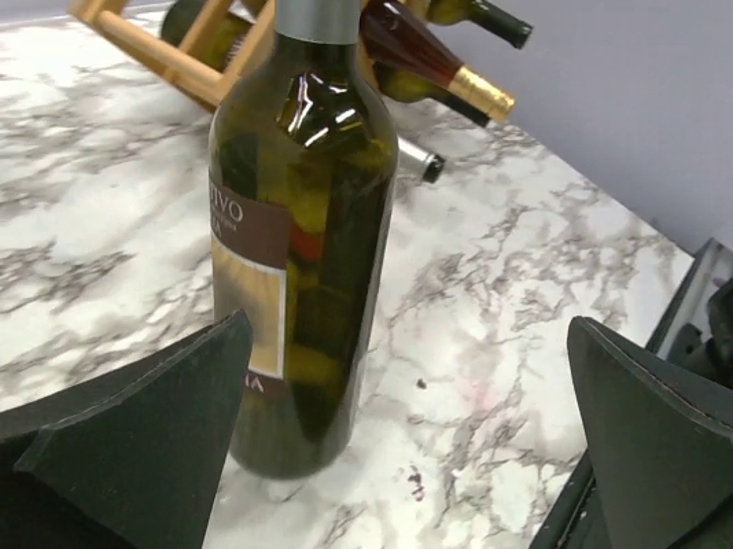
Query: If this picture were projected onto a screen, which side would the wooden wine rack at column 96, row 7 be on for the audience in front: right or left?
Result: left
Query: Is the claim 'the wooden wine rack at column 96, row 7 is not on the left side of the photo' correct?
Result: no
